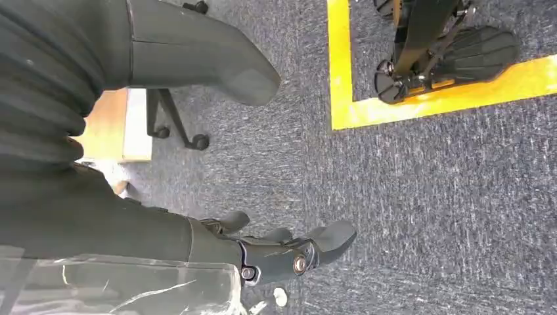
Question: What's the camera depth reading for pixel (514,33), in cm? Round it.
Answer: 48

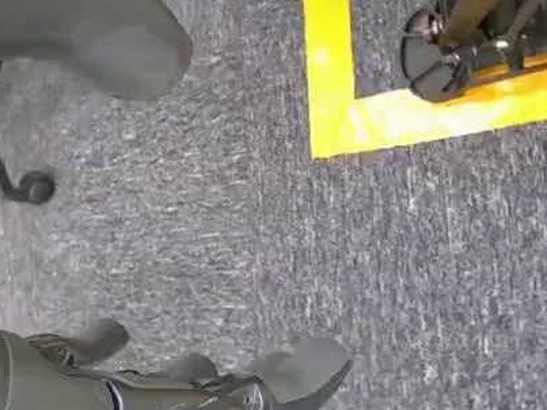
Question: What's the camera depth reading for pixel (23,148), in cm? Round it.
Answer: 112

